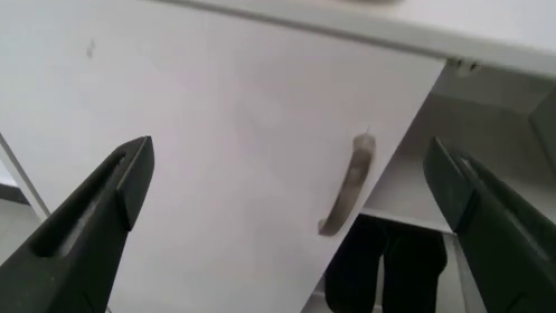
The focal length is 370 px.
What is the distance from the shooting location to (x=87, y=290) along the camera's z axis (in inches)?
3.06

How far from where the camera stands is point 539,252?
78 millimetres

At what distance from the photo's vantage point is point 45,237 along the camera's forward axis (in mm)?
76

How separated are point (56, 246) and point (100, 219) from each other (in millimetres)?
10

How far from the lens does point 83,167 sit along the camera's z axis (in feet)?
1.189

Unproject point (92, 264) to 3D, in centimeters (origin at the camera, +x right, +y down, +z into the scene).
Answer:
(-4.2, 2.4, 7.9)

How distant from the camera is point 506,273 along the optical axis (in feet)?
0.274

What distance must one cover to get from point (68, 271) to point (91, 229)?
12 mm

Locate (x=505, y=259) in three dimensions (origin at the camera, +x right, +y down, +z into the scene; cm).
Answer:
(5.2, 2.4, 8.4)

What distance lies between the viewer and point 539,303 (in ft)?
0.240

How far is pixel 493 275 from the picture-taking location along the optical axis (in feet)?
0.291

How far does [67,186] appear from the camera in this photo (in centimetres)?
39.4

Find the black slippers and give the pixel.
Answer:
(389,282)
